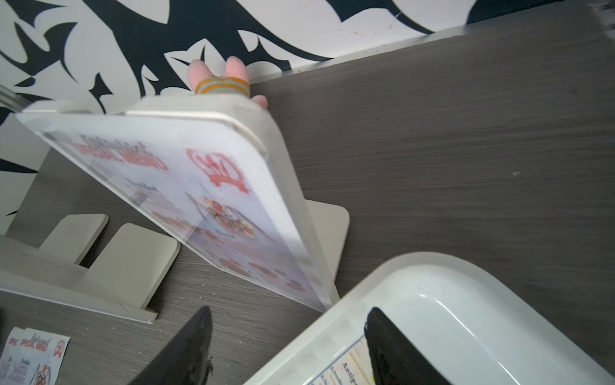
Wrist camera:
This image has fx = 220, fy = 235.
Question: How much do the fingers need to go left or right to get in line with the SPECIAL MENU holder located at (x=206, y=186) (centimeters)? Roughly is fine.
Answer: 4 to the left

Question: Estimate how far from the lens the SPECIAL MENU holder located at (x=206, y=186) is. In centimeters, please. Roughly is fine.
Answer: 9

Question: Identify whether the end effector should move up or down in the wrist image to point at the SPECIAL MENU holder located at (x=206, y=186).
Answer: up

